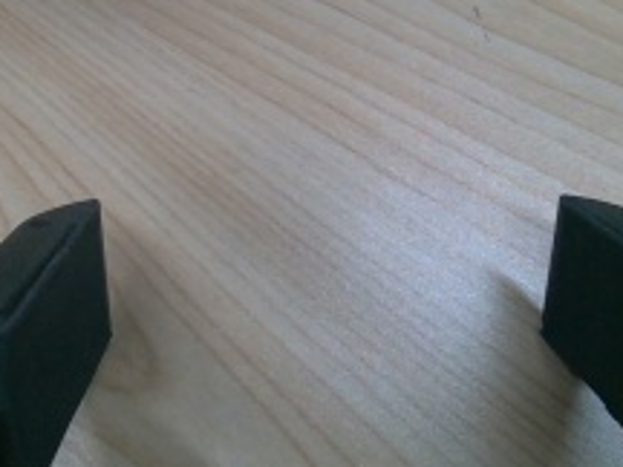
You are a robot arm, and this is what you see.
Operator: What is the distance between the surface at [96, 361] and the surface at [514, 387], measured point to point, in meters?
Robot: approximately 0.066 m
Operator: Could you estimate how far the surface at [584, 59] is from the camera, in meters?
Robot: approximately 0.137 m
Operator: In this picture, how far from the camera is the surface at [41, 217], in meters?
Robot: approximately 0.080 m
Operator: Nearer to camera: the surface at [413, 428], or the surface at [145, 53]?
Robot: the surface at [413, 428]
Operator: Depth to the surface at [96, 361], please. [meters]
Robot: approximately 0.086 m
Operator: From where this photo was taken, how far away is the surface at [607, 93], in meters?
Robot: approximately 0.133 m
